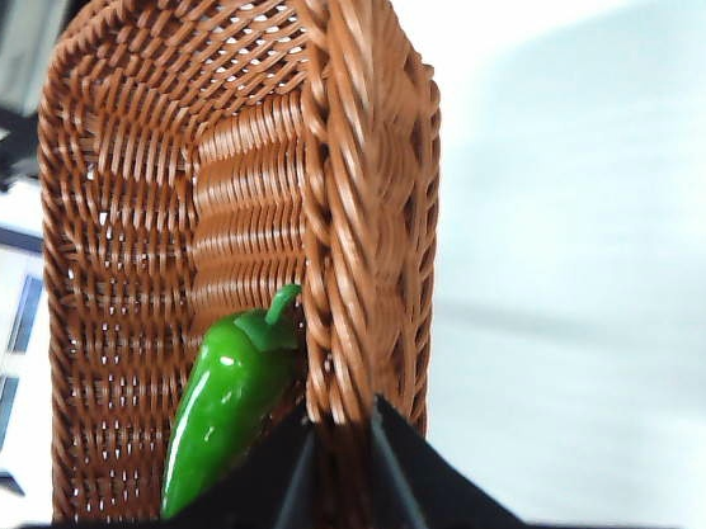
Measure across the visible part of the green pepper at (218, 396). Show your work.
True size ≈ 3.2 cm
Edges: (185, 385), (270, 415)
Apparent size = sqrt((270 - 185)^2 + (415 - 385)^2) = 90 px
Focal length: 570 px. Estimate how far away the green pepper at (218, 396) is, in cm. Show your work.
Depth = focal length * true size / apparent size = 570 * 3.2 / 90 = 20.3 cm
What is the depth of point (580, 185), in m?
0.291
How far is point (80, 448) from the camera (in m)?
0.243
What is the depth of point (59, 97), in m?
0.245
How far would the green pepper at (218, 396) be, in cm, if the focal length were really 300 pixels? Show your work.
Depth = focal length * true size / apparent size = 300 * 3.2 / 90 = 10.7 cm
